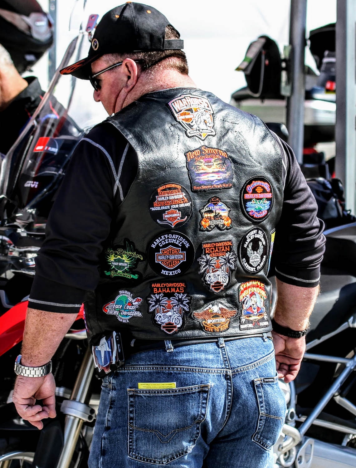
The black long-sleeve shirt is less than 1 m from camera, true? no
For my depth test, please say which of the silver wristwatch at pixel (31, 370) and the black wristwatch at pixel (287, 330) is the farther object. the black wristwatch
Of the two, the black leather vest at pixel (190, 222) and point (330, 241), which one is farther back? point (330, 241)
Which object lies further away from the lens, the jeans back pocket at pixel (165, 422) or point (315, 249)? point (315, 249)
How far off is point (187, 383) from whoever took this picture? A rough figure will do. 1.5 m
Need depth of point (7, 389) from the camera. A rough figure will do. 1.9 m
Estimate the real-world distance between the black long-sleeve shirt at pixel (111, 187) and the jeans back pocket at pixel (165, 422). A rough figure will do. 0.5 m
